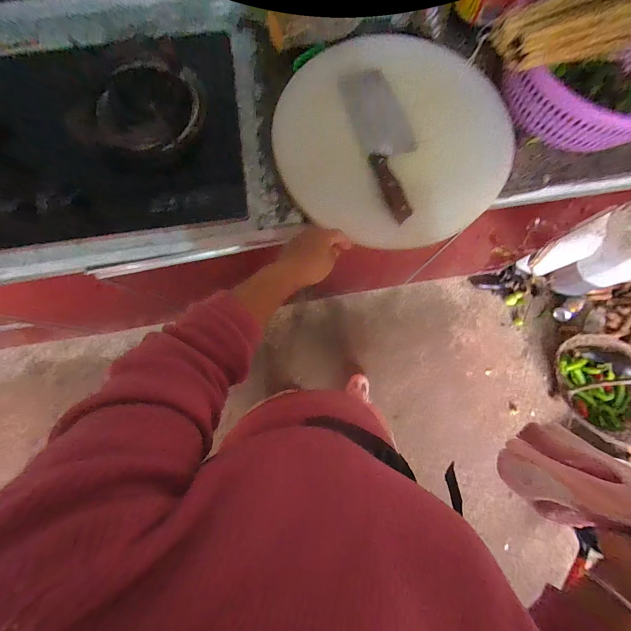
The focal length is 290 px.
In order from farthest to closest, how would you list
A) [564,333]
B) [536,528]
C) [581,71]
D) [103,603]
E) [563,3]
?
[564,333]
[536,528]
[581,71]
[563,3]
[103,603]

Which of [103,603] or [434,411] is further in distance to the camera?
[434,411]

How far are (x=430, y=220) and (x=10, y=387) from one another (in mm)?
1475

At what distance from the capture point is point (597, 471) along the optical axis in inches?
12.35

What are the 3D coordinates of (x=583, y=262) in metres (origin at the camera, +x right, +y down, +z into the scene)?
(0.919, -0.182, 0.993)

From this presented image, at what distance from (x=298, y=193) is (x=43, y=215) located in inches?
16.30

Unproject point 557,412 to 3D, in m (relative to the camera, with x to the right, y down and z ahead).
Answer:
(0.913, 0.366, 1.090)

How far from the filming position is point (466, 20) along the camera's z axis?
0.50 meters

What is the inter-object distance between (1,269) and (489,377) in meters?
1.43

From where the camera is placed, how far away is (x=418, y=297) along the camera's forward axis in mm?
1201

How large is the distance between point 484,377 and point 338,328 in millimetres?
622

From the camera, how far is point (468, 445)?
1.11 m

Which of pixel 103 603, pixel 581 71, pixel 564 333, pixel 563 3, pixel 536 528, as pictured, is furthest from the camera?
pixel 564 333

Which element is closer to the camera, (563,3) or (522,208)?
(563,3)

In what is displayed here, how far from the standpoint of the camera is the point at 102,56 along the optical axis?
16.62 inches

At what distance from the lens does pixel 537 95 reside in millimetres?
419

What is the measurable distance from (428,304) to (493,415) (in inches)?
19.82

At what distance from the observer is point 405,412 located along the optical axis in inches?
44.36

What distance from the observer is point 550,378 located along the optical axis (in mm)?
1139

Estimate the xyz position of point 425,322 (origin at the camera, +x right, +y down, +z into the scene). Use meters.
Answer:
(0.456, 0.030, 1.197)

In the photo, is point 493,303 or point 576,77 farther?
point 493,303

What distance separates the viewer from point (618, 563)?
26.1 cm

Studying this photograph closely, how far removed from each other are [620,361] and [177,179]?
149.7 cm
